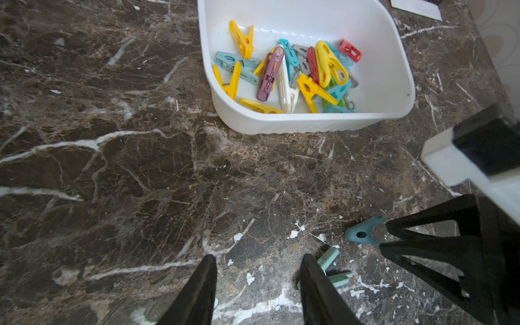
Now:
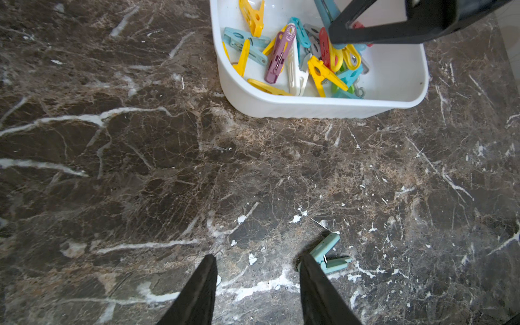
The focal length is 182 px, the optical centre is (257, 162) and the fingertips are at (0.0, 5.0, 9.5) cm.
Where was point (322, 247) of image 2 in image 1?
[321, 262]
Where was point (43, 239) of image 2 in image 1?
[35, 267]
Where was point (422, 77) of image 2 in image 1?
[409, 88]
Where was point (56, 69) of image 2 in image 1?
[54, 98]
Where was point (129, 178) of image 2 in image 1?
[123, 200]
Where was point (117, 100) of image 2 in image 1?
[113, 125]
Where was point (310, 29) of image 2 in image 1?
[298, 49]
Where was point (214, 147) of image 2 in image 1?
[208, 166]
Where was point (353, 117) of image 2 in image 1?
[345, 130]
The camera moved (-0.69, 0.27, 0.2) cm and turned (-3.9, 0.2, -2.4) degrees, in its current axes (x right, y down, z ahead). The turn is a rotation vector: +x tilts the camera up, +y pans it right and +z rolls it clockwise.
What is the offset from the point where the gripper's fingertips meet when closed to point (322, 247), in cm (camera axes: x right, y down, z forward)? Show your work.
Same point in image 1: (321, 262)
Lens distortion: small
Corrected for the turn = (321, 262) rotated by (3.9, -0.2, 2.4) degrees = (314, 249)
Shift in x = 314 - 322 = -8 px, too small to triangulate
Depth by eye ≈ 19.9 cm
Right of the camera ≈ 7.1 cm
Down from the camera ≈ 8.7 cm
Offset = (right, down, depth) - fingertips = (7.1, 8.7, 19.9) - (0.0, 5.0, 9.5) = (7.1, 3.7, 10.4) cm
Between the fingers? no
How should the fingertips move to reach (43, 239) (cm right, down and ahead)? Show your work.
Same point in image 1: (35, 267)
Lens distortion: small
Corrected for the turn = (35, 267) rotated by (3.9, -0.2, 2.4) degrees = (37, 243)
Shift in x = 37 - 43 = -6 px, too small to triangulate
Depth by eye ≈ 14.1 cm
Right of the camera ≈ -16.6 cm
Down from the camera ≈ 5.6 cm
Offset = (right, down, depth) - fingertips = (-16.6, 5.6, 14.1) - (0.0, 5.0, 9.5) = (-16.6, 0.6, 4.6) cm
Between the fingers? no
